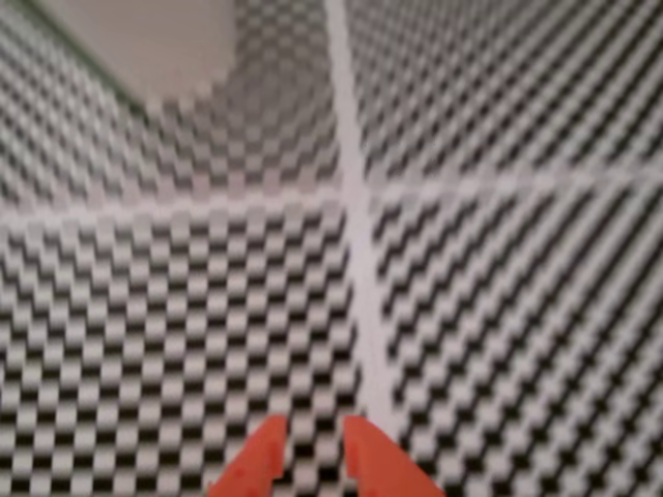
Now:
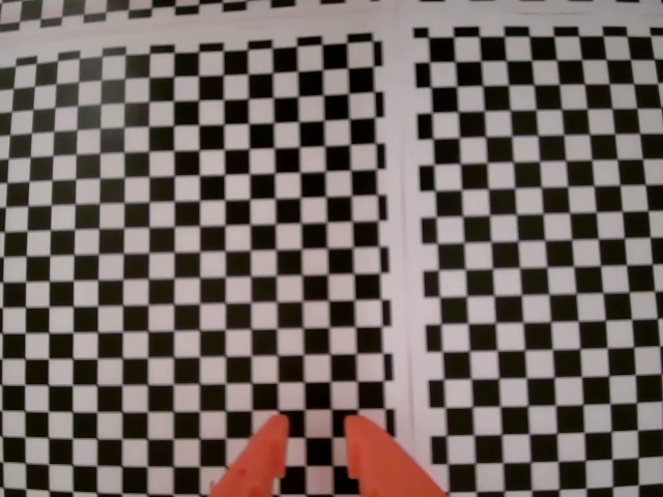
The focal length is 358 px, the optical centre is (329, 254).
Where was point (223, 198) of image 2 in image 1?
[225, 328]
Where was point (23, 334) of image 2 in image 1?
[49, 454]
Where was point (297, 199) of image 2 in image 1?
[286, 326]
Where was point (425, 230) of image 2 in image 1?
[392, 349]
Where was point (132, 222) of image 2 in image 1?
[148, 351]
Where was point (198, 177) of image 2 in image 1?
[205, 312]
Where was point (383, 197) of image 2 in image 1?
[356, 322]
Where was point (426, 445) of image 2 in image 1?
out of view
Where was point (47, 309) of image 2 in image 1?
[71, 431]
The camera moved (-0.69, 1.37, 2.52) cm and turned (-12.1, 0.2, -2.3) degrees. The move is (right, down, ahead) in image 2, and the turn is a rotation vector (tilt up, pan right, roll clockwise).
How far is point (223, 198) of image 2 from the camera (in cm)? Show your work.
In image 1: (225, 328)
Lens distortion: small
With the camera's turn undone = (225, 328) rotated by (12.1, -0.2, 2.3) degrees = (224, 247)
Shift in y = 247 − 198 = 49 px
Pixels from centre = 247 − 254 = -7 px
Depth = (focal length × move down − pixels from centre × move ahead) ÷ shift = (358 × 1.37 − (-7) × 2.52) ÷ 49 = (490.46 − (-17.64)) ÷ 49 = 508.1 ÷ 49 = 10.4 cm
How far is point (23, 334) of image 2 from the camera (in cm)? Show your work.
In image 1: (49, 454)
Lens distortion: small
With the camera's turn undone = (49, 454) rotated by (12.1, -0.2, 2.3) degrees = (65, 354)
Shift in x = 65 − 23 = 42 px
Pixels from centre = 65 − 329 = -264 px
Depth = (focal length × move right − pixels from centre × move ahead) ÷ shift = (358 × (-0.69) − (-264) × 2.52) ÷ 42 = (-247.02 − (-665.28)) ÷ 42 = 418.26 ÷ 42 = 10.0 cm
